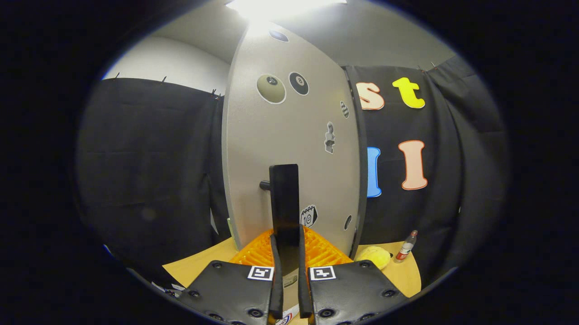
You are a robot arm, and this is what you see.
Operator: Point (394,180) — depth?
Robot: 66.7 cm
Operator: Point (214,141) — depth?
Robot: 94.1 cm
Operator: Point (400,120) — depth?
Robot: 62.8 cm
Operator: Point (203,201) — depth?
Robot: 87.9 cm
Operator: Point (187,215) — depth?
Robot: 74.2 cm
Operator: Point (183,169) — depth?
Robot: 76.4 cm
